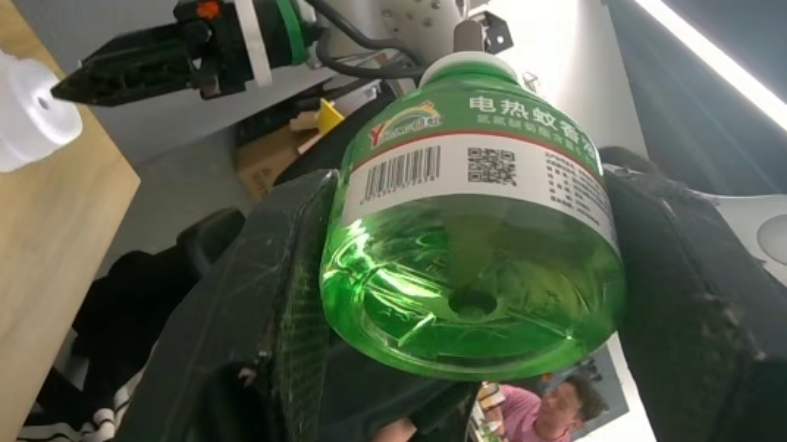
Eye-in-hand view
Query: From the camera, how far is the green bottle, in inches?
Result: 3.0 inches.
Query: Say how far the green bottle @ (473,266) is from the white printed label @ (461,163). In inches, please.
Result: 0.5 inches.
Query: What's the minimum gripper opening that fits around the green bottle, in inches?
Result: 1.5 inches.
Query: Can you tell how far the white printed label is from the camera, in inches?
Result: 2.9 inches.
